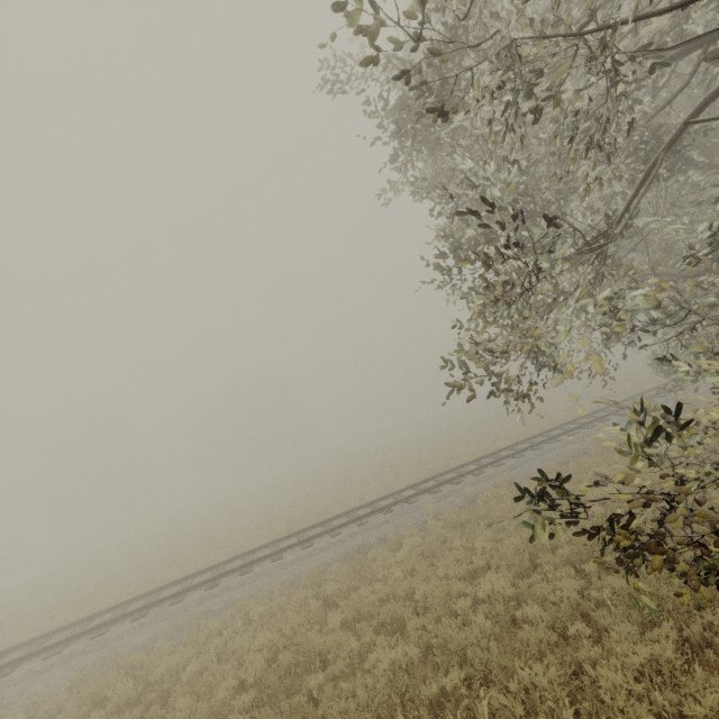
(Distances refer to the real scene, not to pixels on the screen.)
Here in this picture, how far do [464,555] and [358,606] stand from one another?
288 cm

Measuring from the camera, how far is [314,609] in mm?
8828

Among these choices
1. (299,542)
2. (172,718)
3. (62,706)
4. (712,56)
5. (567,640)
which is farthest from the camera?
(299,542)

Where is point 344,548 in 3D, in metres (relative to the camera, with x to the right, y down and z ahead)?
(-0.51, 6.32, 12.00)

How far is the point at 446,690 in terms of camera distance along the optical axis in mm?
5398

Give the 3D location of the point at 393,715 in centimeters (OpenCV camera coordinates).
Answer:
(46, 482, 488)

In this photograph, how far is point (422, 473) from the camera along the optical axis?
19.7 metres

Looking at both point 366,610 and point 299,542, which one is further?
point 299,542

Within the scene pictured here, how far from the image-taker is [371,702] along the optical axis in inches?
218

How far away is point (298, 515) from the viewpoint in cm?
1908

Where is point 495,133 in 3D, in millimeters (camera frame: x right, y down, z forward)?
(1292, -2142, 3402)

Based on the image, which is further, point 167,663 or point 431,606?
point 167,663

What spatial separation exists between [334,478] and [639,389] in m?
23.0

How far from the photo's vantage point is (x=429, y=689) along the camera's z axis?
531 cm

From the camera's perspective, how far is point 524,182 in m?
7.42

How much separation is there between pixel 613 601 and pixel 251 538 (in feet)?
52.4

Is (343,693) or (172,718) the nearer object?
(343,693)

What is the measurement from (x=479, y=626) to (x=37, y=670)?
12070 mm

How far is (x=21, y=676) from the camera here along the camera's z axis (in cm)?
976

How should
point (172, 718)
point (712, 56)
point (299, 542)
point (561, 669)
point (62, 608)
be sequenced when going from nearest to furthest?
point (712, 56) < point (561, 669) < point (172, 718) < point (299, 542) < point (62, 608)
